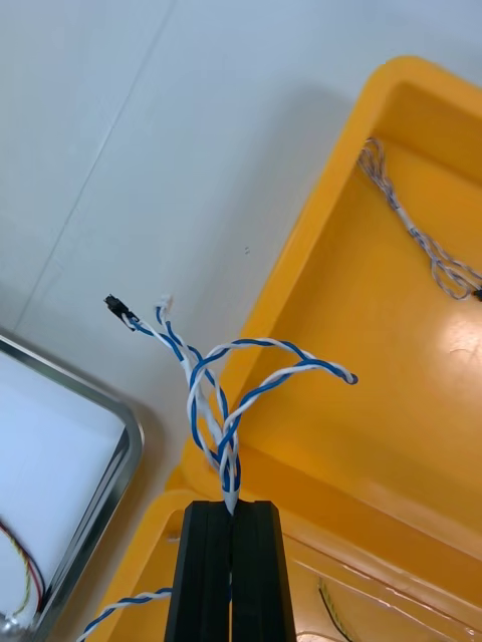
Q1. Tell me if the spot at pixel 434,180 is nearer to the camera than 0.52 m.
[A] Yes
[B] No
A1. A

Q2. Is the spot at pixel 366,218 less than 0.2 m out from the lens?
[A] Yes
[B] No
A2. B

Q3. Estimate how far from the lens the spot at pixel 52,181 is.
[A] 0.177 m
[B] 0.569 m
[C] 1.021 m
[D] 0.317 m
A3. D

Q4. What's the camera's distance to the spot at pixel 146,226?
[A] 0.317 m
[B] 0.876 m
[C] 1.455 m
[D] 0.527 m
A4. A

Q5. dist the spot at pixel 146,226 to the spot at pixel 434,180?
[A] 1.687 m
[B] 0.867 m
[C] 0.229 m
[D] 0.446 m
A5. C

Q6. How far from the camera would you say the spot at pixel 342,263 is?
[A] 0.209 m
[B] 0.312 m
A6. B

